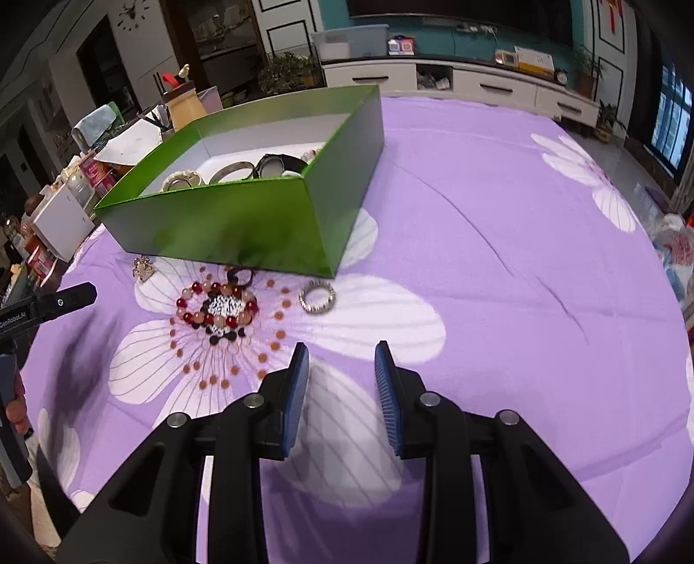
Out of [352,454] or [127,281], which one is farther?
[127,281]

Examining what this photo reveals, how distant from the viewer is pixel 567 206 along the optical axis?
18.0 cm

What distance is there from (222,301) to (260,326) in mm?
41

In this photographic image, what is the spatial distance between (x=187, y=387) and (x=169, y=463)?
107mm

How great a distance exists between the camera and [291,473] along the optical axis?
103 mm

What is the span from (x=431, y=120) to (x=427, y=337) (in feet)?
1.067

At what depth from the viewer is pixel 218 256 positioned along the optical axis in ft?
0.614

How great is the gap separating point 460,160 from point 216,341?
276 mm

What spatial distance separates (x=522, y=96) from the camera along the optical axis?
1.133 m

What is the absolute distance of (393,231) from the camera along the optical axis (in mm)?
188

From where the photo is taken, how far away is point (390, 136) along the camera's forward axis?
11.46 inches

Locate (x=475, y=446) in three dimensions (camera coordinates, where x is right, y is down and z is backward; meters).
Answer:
(0.040, 0.050, -0.063)

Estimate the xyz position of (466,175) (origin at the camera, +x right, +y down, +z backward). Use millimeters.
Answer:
(118, -102, -221)

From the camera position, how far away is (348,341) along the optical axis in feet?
0.470

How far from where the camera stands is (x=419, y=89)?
1.361 m

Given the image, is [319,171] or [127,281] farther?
[127,281]

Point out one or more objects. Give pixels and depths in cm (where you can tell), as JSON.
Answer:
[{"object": "gold charm", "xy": [143, 269], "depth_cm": 20.5}, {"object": "TV cabinet", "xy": [456, 83], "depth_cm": 123.4}, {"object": "watch", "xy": [273, 167], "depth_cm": 24.2}, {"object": "silver sparkly ring", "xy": [318, 296]}, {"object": "green box", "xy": [243, 221], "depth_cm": 14.6}]

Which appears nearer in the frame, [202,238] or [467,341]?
[467,341]
